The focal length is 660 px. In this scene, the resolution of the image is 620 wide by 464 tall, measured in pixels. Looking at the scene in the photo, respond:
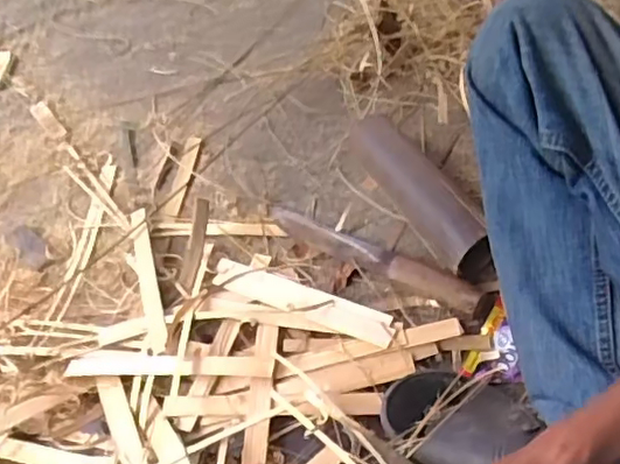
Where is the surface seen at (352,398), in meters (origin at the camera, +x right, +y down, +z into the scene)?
(0.045, 0.173, 0.675)

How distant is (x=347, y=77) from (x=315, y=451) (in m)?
0.532

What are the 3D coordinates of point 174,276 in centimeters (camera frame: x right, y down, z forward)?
(-15.6, 5.5, 81.5)

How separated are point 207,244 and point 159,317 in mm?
120

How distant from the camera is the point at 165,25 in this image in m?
1.118

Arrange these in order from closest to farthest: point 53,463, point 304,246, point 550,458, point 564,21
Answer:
point 550,458 < point 564,21 < point 53,463 < point 304,246

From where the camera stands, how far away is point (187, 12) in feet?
3.680

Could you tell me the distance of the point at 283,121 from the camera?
0.956m

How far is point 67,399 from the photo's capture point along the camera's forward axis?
739mm

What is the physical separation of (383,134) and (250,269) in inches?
9.14

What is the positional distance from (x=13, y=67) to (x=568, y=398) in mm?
950

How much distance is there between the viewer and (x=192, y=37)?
110.7 centimetres

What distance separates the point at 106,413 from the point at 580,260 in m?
0.504

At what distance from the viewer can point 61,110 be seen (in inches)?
40.58

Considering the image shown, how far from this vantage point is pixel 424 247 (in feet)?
2.588

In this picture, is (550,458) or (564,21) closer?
(550,458)

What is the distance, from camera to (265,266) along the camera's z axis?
799 millimetres

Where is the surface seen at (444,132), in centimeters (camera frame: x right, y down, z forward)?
(18.7, -13.8, 89.7)

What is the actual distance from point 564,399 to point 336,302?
0.290m

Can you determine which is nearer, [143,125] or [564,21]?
[564,21]

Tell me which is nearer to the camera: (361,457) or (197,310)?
(361,457)

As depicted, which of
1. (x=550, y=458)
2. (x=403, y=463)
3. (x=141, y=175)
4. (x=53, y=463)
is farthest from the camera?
(x=141, y=175)

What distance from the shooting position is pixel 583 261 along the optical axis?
18.58 inches
